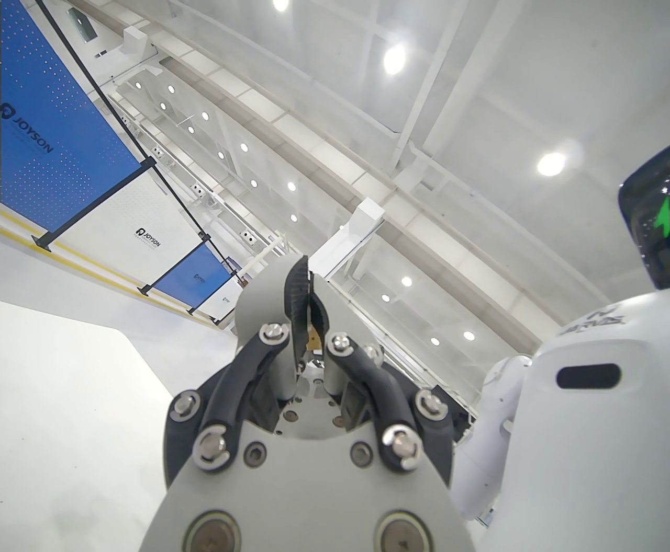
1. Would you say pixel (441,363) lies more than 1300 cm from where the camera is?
No
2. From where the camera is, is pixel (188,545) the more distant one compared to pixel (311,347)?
No
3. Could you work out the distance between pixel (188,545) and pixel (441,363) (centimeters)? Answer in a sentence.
From pixel (188,545) to pixel (441,363) it is 807.0 cm.
